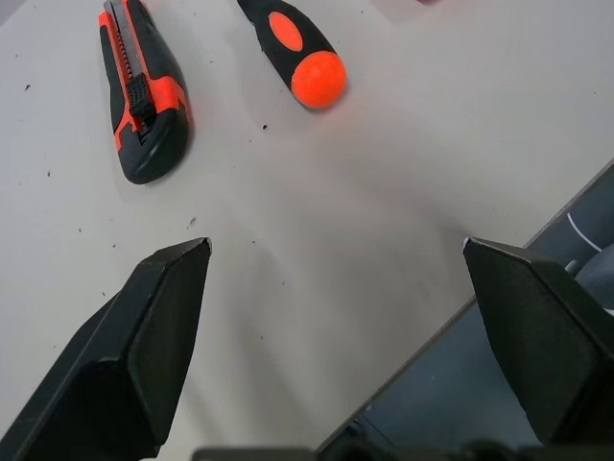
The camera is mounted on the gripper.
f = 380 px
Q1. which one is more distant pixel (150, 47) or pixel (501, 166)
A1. Pixel (150, 47)

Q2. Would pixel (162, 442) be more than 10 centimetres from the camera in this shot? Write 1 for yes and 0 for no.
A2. 0

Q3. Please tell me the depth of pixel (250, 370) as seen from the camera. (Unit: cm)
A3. 11.6 centimetres

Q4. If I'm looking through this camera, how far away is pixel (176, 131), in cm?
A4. 16.1 centimetres

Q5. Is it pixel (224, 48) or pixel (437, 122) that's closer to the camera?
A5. Pixel (437, 122)

